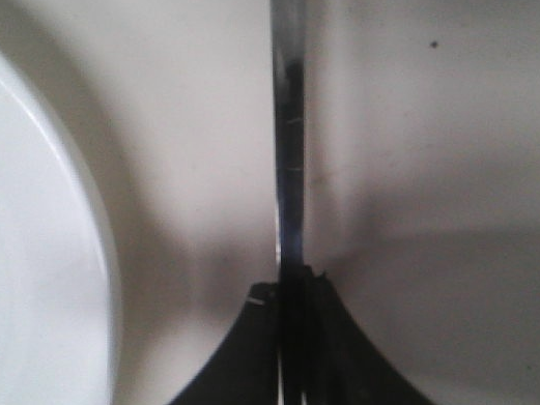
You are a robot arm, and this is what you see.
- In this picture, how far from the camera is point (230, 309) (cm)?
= 13.7
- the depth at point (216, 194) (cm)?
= 13.3
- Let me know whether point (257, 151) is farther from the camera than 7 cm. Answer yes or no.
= Yes
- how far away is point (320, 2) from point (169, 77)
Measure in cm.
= 4.2
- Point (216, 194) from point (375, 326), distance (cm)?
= 5.3
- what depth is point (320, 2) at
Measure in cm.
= 12.1
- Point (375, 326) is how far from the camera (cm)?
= 13.1
